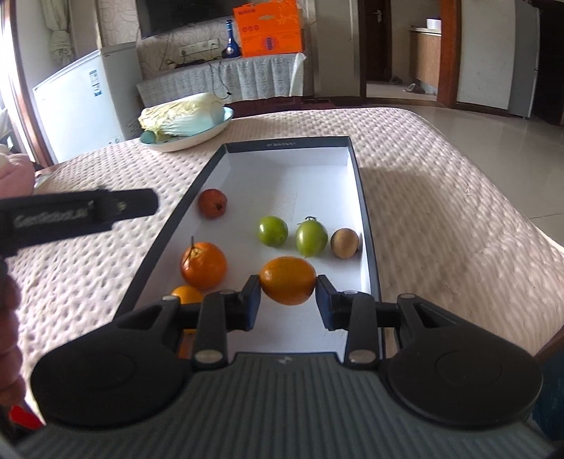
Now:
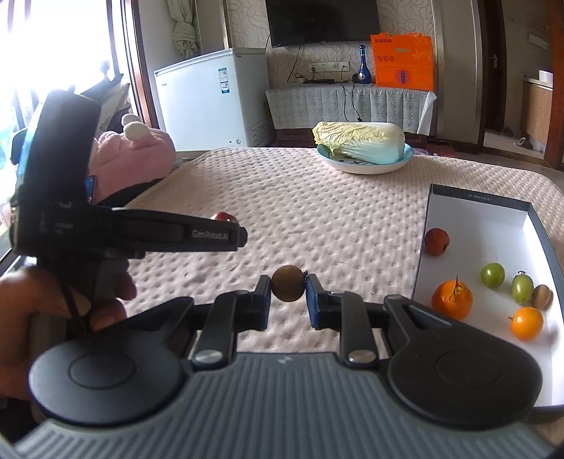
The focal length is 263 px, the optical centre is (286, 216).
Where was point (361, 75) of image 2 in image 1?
[230, 49]
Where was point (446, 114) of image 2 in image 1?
[322, 72]
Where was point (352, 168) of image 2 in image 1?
[168, 147]
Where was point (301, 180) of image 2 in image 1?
[124, 171]
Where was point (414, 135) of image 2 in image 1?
[287, 98]
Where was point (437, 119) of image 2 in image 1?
[313, 79]
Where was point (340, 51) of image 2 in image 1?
[209, 29]
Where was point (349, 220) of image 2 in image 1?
hidden
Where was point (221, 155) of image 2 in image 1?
[74, 162]
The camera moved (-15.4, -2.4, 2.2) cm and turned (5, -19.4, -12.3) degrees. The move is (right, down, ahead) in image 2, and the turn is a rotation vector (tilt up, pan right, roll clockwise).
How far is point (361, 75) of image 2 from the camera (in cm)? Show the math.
In image 1: (230, 49)
Lens distortion: too large to triangulate
Depth by eye ≈ 169.2 cm
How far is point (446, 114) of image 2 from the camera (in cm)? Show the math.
In image 1: (322, 72)
Lens distortion: too large to triangulate
Depth by eye ≈ 168.1 cm
